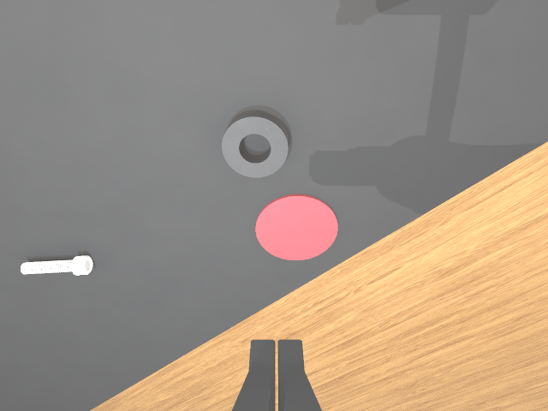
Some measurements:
Is the coaster at pixel (296, 227) nearer than 78 centimeters to the camera or not? Reply YES or NO.

YES

Determine whether the point at (449, 342) is positioned at a distance of less than 300 centimeters from the camera. Reply YES or NO.

YES

What depth does the camera see the point at (235, 2) at in centimeters? Answer in a sentence.

I'd estimate 28.4 centimeters.

